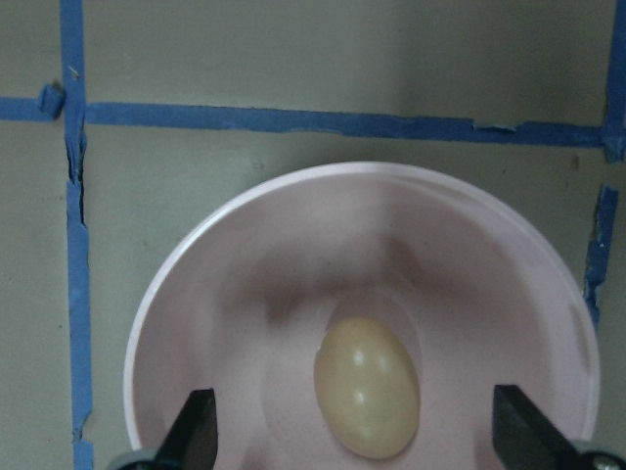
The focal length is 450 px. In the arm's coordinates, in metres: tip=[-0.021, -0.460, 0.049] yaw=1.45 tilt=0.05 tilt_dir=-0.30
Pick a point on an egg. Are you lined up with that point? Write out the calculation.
Egg: at (364, 374)
Spot straight below the gripper: (347, 373)
Error right in the image ≈ 0.007 m
Error up in the image ≈ 0.000 m
Image right, in the arm's axes = (cos(yaw), sin(yaw)) = (cos(1.45), sin(1.45)) = (0.121, 0.993)
Image up, in the arm's axes = (-sin(yaw), cos(yaw)) = (-0.993, 0.121)
Move = error right × image right + error up × image up = 0.007 × (0.121, 0.993) + 0.000 × (-0.993, 0.121) = (0.001, 0.007) m
Goal = tip + move = (-0.021, -0.460) + (0.001, 0.007) = (-0.020, -0.453) m
Distance to move = √(0.001² + 0.007²) = 0.007 m
Lined up (within 0.02 m)? 0.007 < 0.02, so yes
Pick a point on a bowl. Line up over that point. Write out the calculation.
Bowl: at (405, 247)
Spot straight below the gripper: (347, 373)
Error right in the image ≈ 0.026 m
Error up in the image ≈ 0.048 m
Image right, in the arm's axes = (cos(yaw), sin(yaw)) = (cos(1.45), sin(1.45)) = (0.121, 0.993)
Image up, in the arm's axes = (-sin(yaw), cos(yaw)) = (-0.993, 0.121)
Move = error right × image right + error up × image up = 0.026 × (0.121, 0.993) + 0.048 × (-0.993, 0.121) = (-0.045, 0.032) m
Goal = tip + move = (-0.021, -0.460) + (-0.045, 0.032) = (-0.066, -0.428) m
Distance to move = √((-0.045)² + 0.032²) = 0.055 m
Lined up already (within 0.02 m)? 0.055 ≥ 0.02, so no
